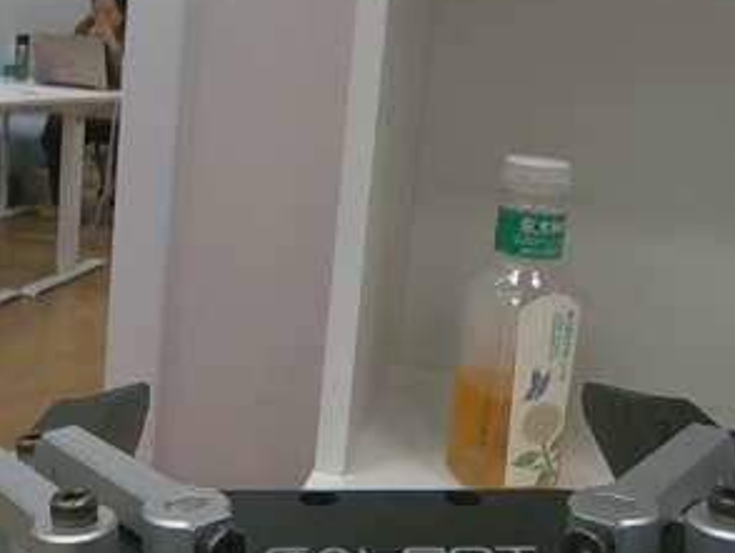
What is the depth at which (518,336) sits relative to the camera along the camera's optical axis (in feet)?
1.903

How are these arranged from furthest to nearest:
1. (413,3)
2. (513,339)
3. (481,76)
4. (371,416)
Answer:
(481,76), (371,416), (413,3), (513,339)

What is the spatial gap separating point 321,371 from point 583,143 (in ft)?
0.986

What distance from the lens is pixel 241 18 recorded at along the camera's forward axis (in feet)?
2.690

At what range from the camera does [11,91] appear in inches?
137.64

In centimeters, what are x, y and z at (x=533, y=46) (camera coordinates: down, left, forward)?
(-18.2, -13.1, 77.1)

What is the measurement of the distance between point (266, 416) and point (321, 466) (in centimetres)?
28.7

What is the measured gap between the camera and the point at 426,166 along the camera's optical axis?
2.645 ft

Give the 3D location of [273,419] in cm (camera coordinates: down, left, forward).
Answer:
(12.7, 8.5, 89.6)

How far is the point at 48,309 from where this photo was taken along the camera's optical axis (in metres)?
3.408

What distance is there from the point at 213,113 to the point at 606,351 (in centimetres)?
38.4

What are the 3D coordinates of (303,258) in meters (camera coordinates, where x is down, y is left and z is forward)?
(-0.016, 0.056, 0.859)

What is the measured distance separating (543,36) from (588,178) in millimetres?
119

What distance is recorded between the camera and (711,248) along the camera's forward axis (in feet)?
2.568

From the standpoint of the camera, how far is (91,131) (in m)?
4.594

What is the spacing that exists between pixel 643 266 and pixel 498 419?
0.261 m

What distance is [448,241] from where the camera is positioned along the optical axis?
817 millimetres

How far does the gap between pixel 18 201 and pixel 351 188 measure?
4.639 metres

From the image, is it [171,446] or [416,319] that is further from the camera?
[171,446]

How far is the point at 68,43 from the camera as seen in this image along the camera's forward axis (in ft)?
13.920

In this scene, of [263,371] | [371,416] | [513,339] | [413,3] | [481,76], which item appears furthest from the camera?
[263,371]

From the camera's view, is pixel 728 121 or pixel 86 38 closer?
pixel 728 121
